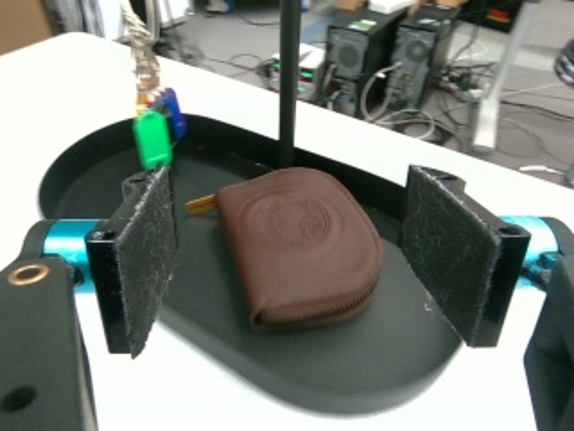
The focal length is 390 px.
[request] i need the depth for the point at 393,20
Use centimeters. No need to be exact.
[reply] 144 centimeters
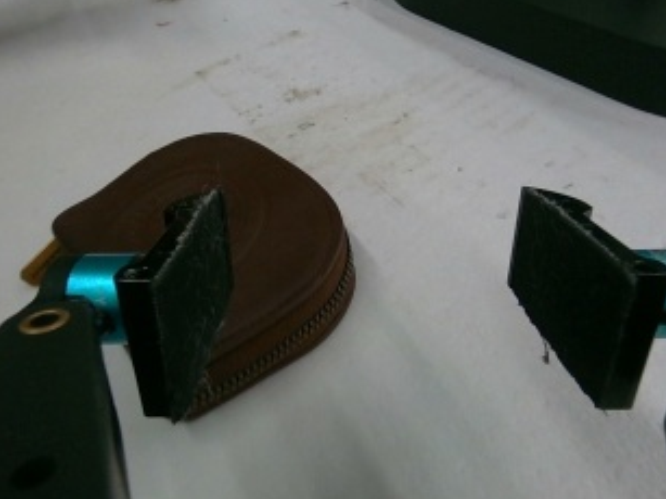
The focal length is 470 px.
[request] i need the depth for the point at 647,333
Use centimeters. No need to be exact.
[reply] 7 centimeters
